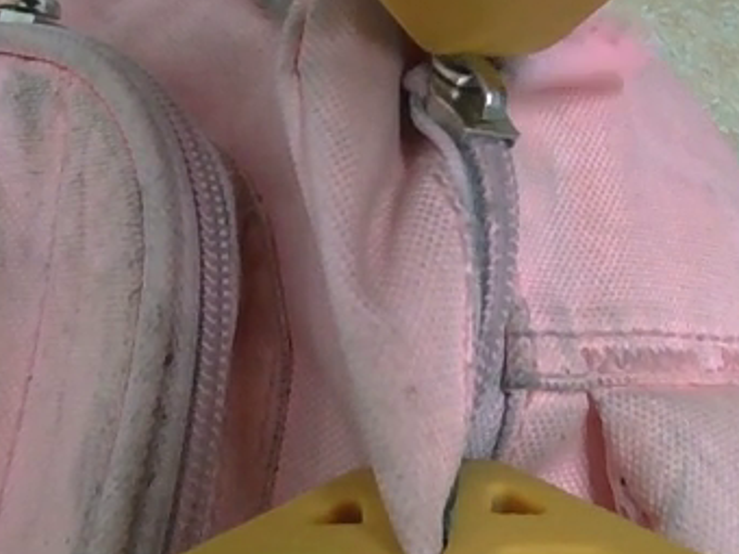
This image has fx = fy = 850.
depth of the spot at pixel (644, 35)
roughly 238 millimetres
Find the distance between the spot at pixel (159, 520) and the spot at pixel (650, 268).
roughly 68 millimetres
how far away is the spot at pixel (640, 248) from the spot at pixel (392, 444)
roughly 46 millimetres
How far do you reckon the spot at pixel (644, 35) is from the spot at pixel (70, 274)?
roughly 182 millimetres
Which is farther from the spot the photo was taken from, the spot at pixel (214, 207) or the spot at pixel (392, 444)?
the spot at pixel (214, 207)
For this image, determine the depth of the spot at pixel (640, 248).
roughly 105 millimetres
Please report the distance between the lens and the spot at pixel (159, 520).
roughly 110 millimetres
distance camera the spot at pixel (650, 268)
roughly 105 millimetres
